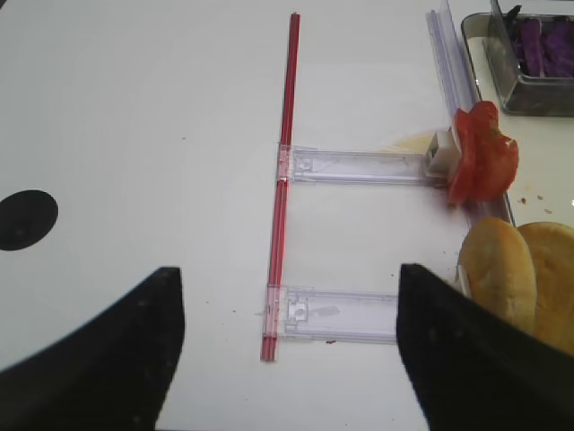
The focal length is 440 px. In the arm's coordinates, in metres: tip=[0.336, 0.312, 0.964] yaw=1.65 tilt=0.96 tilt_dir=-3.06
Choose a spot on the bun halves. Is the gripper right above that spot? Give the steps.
Bun halves: at (520, 282)
Going straight down, the gripper lands at: (288, 409)
Gap right in the image ≈ 0.126 m
Gap up in the image ≈ 0.047 m
Image right, in the arm's axes = (cos(yaw), sin(yaw)) = (cos(1.65), sin(1.65)) = (-0.079, 0.997)
Image up, in the arm's axes = (-sin(yaw), cos(yaw)) = (-0.997, -0.079)
Move = gap right × image right + gap up × image up = 0.126 × (-0.079, 0.997) + 0.047 × (-0.997, -0.079) = (-0.057, 0.122) m
Goal = tip + move = (0.336, 0.312) + (-0.057, 0.122) = (0.279, 0.434) m
Length of the move = √((-0.057)² + 0.122²) = 0.135 m
Lined up (within 0.02 m)? 0.135 ≥ 0.02, so no
